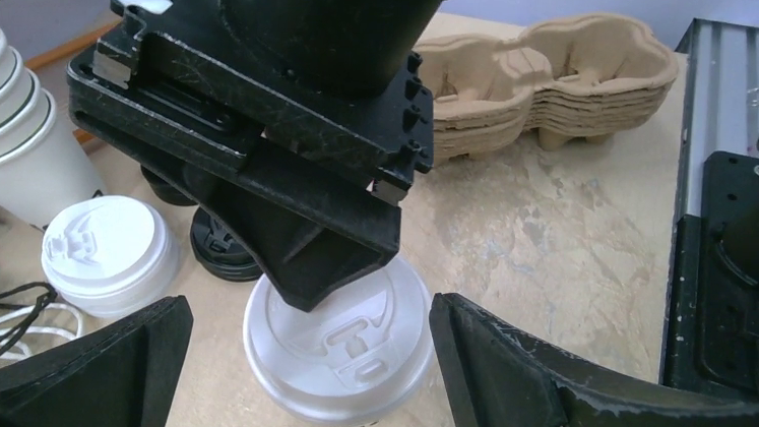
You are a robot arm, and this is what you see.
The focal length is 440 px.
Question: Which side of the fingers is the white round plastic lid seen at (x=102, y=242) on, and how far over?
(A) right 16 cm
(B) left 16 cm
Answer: (B) left 16 cm

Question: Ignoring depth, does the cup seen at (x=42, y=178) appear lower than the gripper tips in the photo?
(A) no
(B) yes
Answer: (A) no

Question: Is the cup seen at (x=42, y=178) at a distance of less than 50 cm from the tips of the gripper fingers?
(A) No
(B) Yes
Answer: (B) Yes

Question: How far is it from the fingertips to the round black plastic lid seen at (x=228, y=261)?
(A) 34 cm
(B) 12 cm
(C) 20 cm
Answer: (C) 20 cm

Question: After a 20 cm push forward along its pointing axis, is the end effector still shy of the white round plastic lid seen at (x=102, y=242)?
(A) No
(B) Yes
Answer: (A) No

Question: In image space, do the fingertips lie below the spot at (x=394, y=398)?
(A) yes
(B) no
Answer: (B) no

